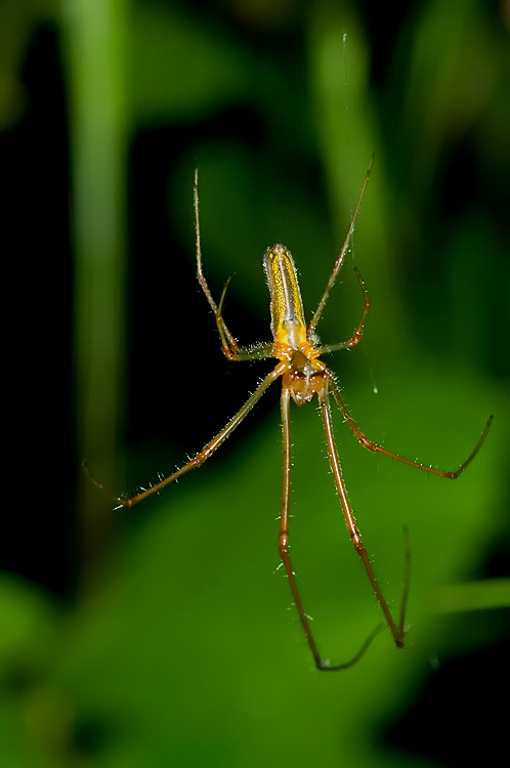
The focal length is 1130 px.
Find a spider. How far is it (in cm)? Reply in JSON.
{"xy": [300, 387], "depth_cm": 6.8}
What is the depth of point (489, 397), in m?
0.068
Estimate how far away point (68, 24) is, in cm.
6.8
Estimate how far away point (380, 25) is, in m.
0.074
